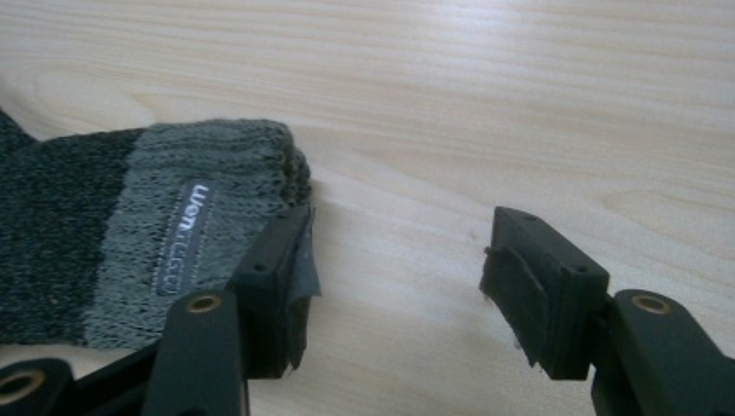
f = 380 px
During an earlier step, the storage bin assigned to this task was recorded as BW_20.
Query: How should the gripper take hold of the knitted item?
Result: Gently, without snagging the knit.
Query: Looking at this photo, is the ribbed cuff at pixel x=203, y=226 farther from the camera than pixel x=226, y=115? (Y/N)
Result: N.
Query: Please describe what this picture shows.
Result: A dark grey knitted item with a lighter grey folded band and a small label lies on a pale wood-grain surface, beside the two open black fingers of a gripper.
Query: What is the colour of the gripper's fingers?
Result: Black.
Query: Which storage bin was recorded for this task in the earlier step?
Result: The recorded storage bin was BW_20.
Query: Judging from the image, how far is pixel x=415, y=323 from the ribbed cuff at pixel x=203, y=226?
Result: About 0.08 metres.
